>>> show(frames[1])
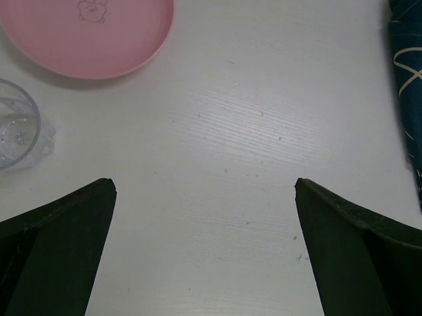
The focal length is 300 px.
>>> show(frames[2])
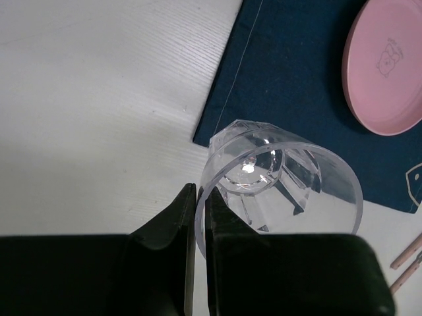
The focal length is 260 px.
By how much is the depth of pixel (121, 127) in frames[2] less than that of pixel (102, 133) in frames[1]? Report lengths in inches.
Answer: 4.1
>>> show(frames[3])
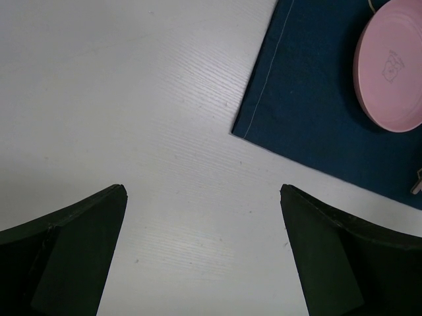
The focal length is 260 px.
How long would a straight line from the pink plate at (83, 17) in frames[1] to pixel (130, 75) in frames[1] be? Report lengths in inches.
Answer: 3.5
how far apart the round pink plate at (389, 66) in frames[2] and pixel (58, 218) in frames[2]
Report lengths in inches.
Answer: 17.9
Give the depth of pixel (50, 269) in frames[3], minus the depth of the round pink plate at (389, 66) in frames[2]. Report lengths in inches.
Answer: -10.7
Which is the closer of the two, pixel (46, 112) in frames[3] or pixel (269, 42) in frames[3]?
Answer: pixel (46, 112) in frames[3]
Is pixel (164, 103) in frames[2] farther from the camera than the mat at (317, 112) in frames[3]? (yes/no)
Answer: No
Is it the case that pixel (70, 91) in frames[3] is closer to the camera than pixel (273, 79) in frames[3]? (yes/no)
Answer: Yes
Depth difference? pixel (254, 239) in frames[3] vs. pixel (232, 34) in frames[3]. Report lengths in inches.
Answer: 2.4
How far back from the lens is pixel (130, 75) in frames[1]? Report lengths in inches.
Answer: 14.8
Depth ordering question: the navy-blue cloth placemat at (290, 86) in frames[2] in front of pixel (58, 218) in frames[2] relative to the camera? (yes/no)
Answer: No
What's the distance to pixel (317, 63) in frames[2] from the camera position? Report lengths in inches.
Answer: 12.4
